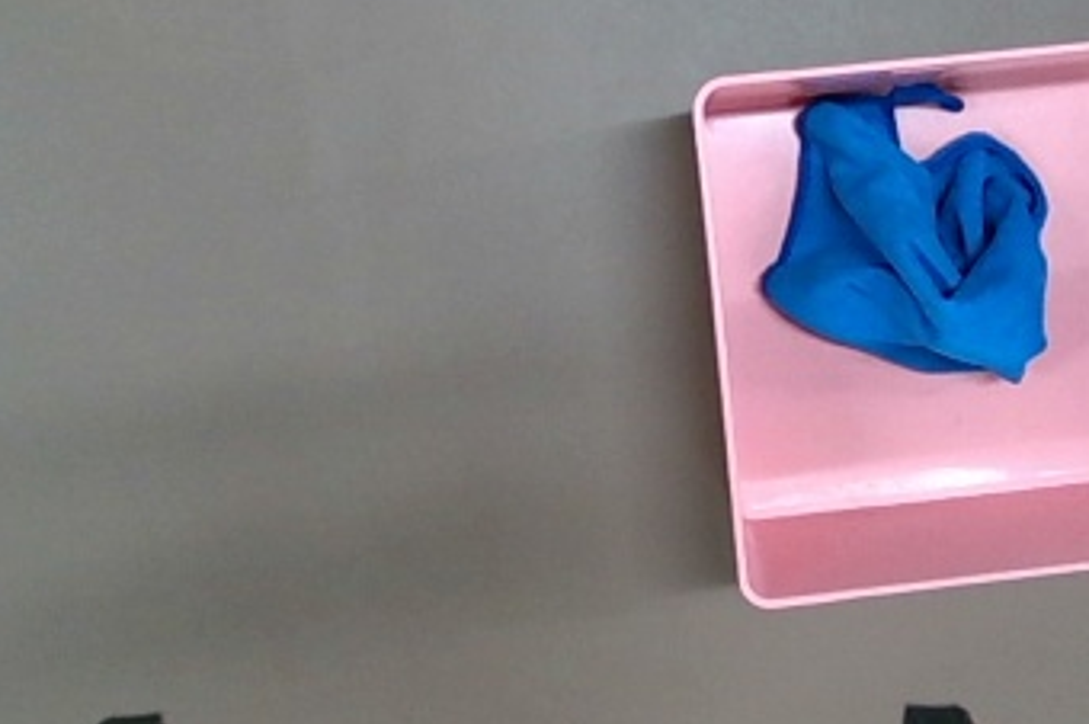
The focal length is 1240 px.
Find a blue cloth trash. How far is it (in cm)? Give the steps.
Location: (908, 245)
Edges: (792, 198), (1042, 253)
Size in pixels = √((1042 − 792)² + (253 − 198)²) = 256 px
Actual size ≈ 12.7 cm
Distance from the camera = focal length × actual size ÷ size in pixels = 1240 × 12.7 ÷ 256 = 61.5 cm
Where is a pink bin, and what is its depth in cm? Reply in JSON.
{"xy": [1061, 533], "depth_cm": 61.0}
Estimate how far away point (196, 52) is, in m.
0.631
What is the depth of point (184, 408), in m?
0.650
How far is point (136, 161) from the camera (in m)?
0.636
